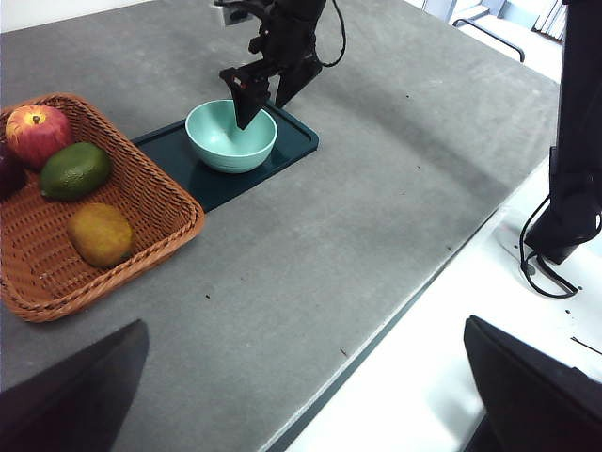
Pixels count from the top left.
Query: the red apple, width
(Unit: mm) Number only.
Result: 73
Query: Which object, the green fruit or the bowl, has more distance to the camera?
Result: bowl
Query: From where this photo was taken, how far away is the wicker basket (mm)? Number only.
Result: 439
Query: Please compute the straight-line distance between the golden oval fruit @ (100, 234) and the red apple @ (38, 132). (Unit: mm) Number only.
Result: 156
